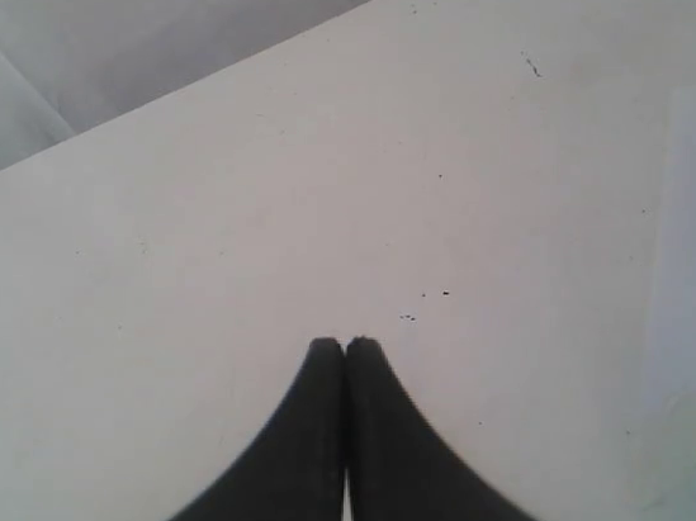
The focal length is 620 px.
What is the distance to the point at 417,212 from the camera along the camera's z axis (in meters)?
0.388

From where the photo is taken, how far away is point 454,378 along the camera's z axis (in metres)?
0.298

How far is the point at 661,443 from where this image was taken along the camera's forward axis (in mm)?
243

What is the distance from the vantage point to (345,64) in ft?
1.937

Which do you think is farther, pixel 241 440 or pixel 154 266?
pixel 154 266

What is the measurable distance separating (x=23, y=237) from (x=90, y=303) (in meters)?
0.185

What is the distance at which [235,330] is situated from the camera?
0.385 m

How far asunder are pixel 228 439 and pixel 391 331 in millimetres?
100

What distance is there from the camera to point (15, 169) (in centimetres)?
74.9

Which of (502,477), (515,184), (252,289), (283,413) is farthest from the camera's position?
(252,289)

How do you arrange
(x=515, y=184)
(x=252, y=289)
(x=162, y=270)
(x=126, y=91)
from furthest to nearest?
1. (x=126, y=91)
2. (x=162, y=270)
3. (x=252, y=289)
4. (x=515, y=184)

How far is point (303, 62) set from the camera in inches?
24.88

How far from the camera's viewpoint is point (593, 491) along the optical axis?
241 mm

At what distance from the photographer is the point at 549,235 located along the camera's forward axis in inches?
13.15

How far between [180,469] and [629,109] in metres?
0.325

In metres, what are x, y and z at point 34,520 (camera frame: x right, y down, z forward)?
(-0.166, 0.137, 0.340)

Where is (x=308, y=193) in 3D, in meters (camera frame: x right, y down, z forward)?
(-0.029, -0.049, 0.453)

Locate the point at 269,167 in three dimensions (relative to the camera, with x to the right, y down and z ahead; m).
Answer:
(-0.064, -0.076, 0.506)

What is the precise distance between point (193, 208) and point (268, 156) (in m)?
0.075

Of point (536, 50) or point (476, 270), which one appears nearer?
point (476, 270)

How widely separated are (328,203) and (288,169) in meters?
0.075

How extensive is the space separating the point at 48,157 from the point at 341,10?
0.387 meters

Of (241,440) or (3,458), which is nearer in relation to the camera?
(241,440)
